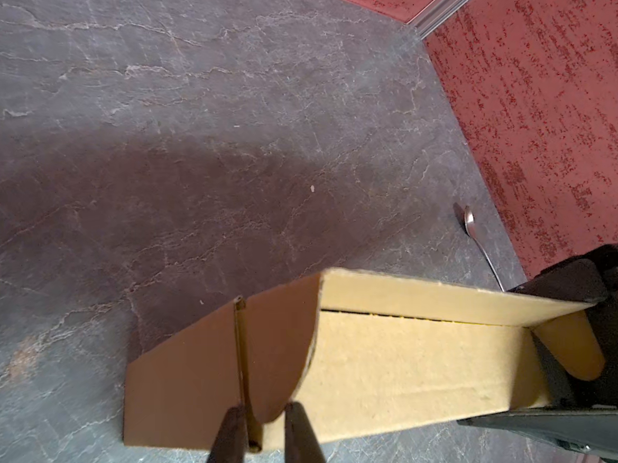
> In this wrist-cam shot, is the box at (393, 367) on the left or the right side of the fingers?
I'd say right.
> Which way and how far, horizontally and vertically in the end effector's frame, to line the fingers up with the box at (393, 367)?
The in-plane displacement from the gripper axis to the box at (393, 367) amounts to 5.1 cm to the right and 2.3 cm down.
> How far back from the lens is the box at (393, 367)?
The camera is 14.0 cm from the box at (393, 367).
